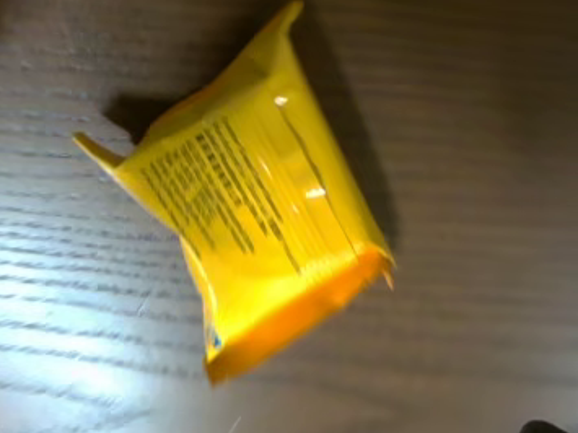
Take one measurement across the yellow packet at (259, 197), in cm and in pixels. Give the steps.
Physical size ≈ 6.1 cm
Opposite edges: (200, 92), (326, 316)
Apparent size = sqrt((326 - 200)^2 + (316 - 92)^2) = 257 px
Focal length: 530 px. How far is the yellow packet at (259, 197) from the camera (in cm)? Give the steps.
Distance = focal length * physical size / apparent size = 530 * 6.1 / 257 = 12.6 cm
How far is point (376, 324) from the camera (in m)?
0.164
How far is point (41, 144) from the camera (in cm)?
13.7
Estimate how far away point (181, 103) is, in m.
0.122
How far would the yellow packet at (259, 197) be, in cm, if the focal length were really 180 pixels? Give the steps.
Distance = focal length * physical size / apparent size = 180 * 6.1 / 257 = 4.3 cm
